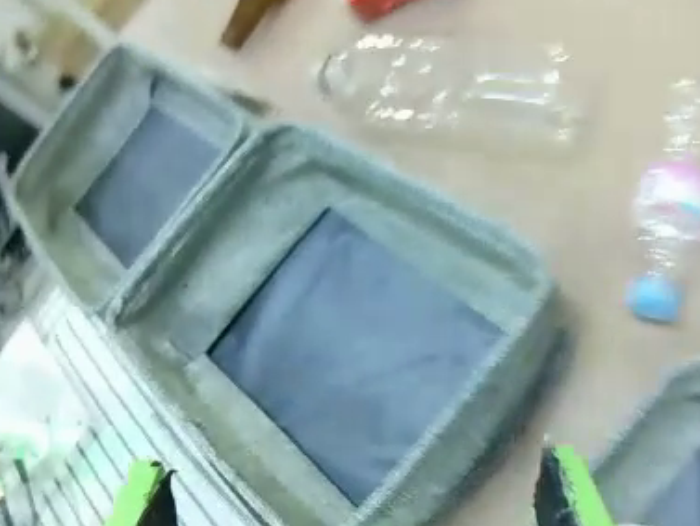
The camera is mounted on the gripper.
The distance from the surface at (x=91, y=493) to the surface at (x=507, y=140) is 63 cm.
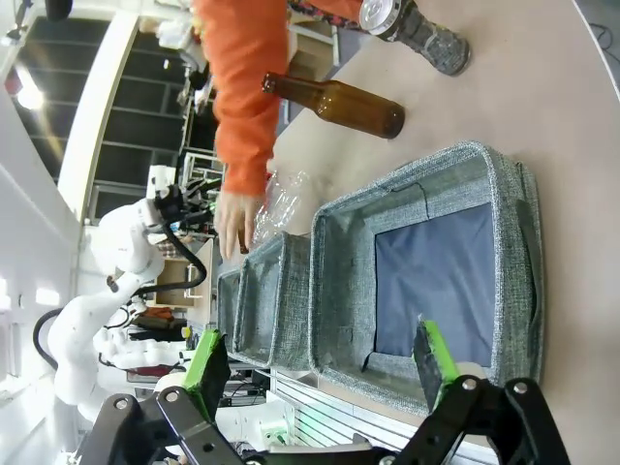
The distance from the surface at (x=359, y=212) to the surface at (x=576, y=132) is 29 cm.
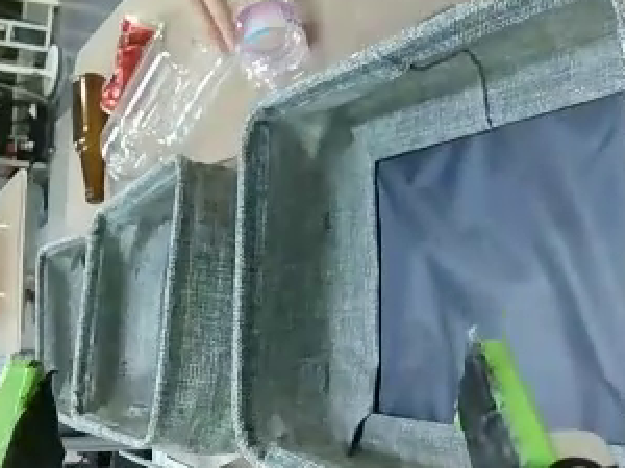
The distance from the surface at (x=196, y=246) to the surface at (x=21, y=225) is 203 cm.
